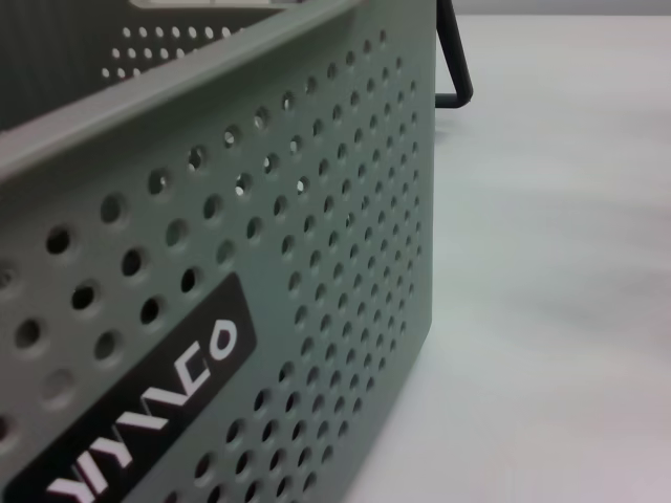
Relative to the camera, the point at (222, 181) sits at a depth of 12.3cm.
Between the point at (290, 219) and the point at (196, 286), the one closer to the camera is the point at (196, 286).
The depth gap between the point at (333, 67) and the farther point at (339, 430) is 3.8cm.
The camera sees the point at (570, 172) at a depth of 39.6cm.
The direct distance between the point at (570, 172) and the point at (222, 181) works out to 32.4cm.
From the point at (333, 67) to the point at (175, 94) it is 6.4cm.
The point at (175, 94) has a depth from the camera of 9.7cm.
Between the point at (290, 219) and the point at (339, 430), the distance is 7.6cm.
